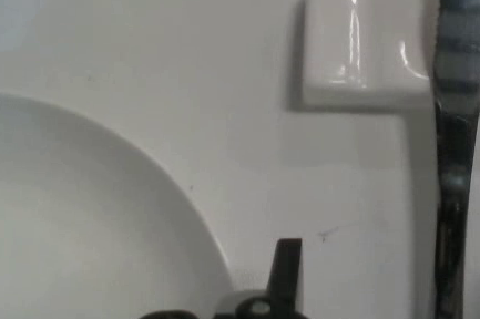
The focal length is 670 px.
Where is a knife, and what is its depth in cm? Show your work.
Pixel: (460, 49)
Edge pixels: (436, 121), (477, 124)
Size in pixels = √((477 − 436)² + (124 − 121)²) = 41 px
True size ≈ 1.4 cm
Distance = focal length × true size ÷ size in pixels = 670 × 1.4 ÷ 41 = 22.9 cm
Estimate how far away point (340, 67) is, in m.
0.232
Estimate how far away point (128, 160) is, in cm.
21.9
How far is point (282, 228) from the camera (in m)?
0.239
